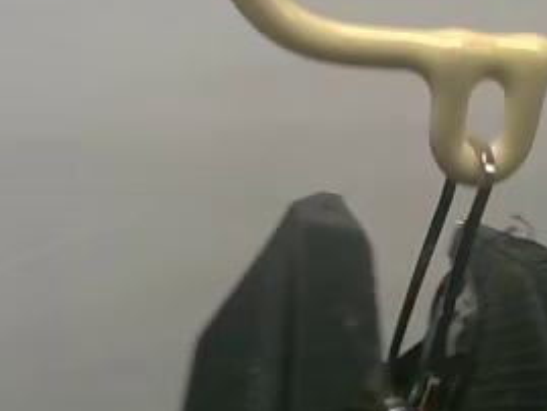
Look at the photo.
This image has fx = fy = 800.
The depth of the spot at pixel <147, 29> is 661 mm.
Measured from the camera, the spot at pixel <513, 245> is 93 mm away.
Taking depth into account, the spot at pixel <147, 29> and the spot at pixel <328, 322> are 614 mm apart.
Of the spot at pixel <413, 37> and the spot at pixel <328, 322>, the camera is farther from the spot at pixel <413, 37>.
